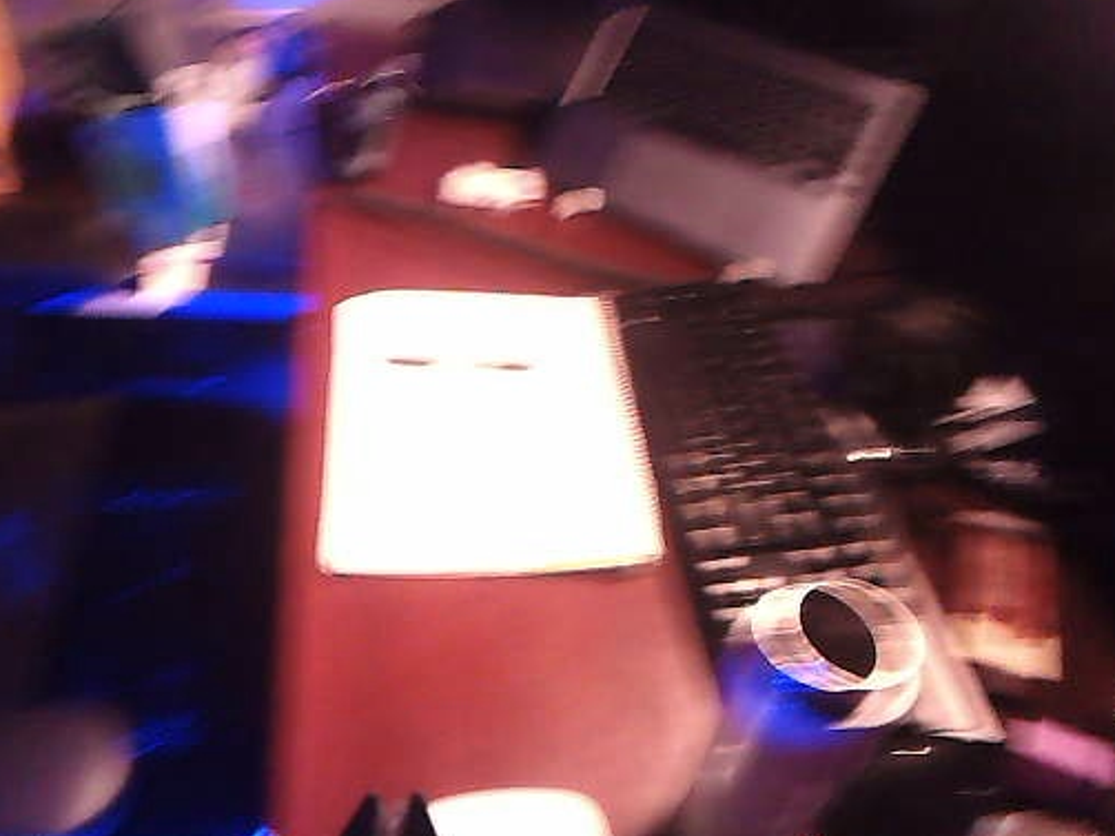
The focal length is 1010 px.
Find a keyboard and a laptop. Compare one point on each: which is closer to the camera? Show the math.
Keyboard: at (772, 504), depth ≈ 70.9 cm
Laptop: at (728, 138), depth ≈ 99.3 cm
Depths: 70.9 < 99.3
Closer to the camera: keyboard
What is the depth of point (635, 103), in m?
1.03
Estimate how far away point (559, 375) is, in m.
0.82
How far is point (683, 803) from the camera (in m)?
0.55
